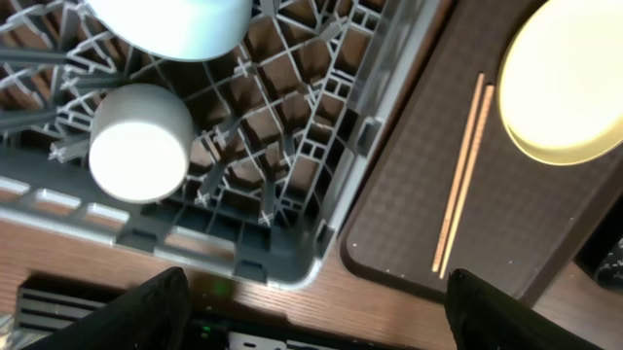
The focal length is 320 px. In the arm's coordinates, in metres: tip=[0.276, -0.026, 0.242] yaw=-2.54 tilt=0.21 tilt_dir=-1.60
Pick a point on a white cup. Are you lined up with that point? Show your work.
White cup: at (141, 126)
Going straight down, the gripper lands at: (283, 144)
Gap right in the picture ≈ -0.091 m
Gap up in the picture ≈ 0.032 m
Picture right, in the arm's axes = (cos(yaw), sin(yaw)) = (cos(-2.54), sin(-2.54)) = (-0.824, -0.566)
Picture up, in the arm's axes = (-sin(yaw), cos(yaw)) = (0.566, -0.824)
Move = gap right · picture right + gap up · picture up = -0.091 · (-0.824, -0.566) + 0.032 · (0.566, -0.824) = (0.093, 0.025) m
Target = tip + move = (0.276, -0.026) + (0.093, 0.025) = (0.369, -0.001) m
Length of the move = √(0.093² + 0.025²) = 0.096 m
Lined up (within 0.02 m)? 0.096 ≥ 0.02, so no
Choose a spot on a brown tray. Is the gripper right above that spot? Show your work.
Brown tray: at (537, 204)
Going straight down, the gripper lands at: (283, 144)
Gap right in the picture ≈ 0.315 m
Gap up in the picture ≈ -0.083 m
Picture right, in the arm's axes = (cos(yaw), sin(yaw)) = (cos(-2.54), sin(-2.54)) = (-0.824, -0.566)
Picture up, in the arm's axes = (-sin(yaw), cos(yaw)) = (0.566, -0.824)
Move = gap right · picture right + gap up · picture up = 0.315 · (-0.824, -0.566) + (-0.083) · (0.566, -0.824) = (-0.307, -0.110) m
Target = tip + move = (0.276, -0.026) + (-0.307, -0.110) = (-0.031, -0.136) m
Length of the move = √((-0.307)² + (-0.110)²) = 0.326 m
Lined up (within 0.02 m)? 0.326 ≥ 0.02, so no
